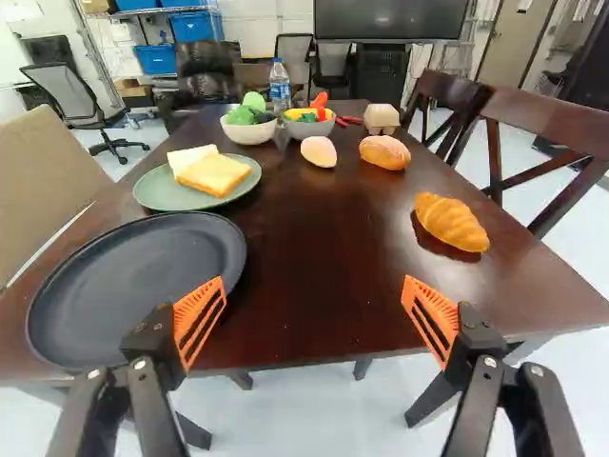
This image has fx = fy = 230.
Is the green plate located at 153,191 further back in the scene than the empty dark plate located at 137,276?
Yes

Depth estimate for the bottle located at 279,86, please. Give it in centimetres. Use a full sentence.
The z-distance from the camera to the bottle located at 279,86 is 65.3 cm.

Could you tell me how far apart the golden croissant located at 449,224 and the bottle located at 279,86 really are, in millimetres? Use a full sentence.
The 3D distance between the golden croissant located at 449,224 and the bottle located at 279,86 comes to 604 mm.

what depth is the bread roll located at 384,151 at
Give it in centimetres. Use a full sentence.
Measured from the camera, the bread roll located at 384,151 is 52.4 cm away.

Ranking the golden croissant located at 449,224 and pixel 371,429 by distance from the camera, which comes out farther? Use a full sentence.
Depth comparison of the golden croissant located at 449,224 and pixel 371,429: the farther is pixel 371,429.

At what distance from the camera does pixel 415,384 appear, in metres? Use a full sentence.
From the viewpoint of this photo, pixel 415,384 is 0.775 m away.

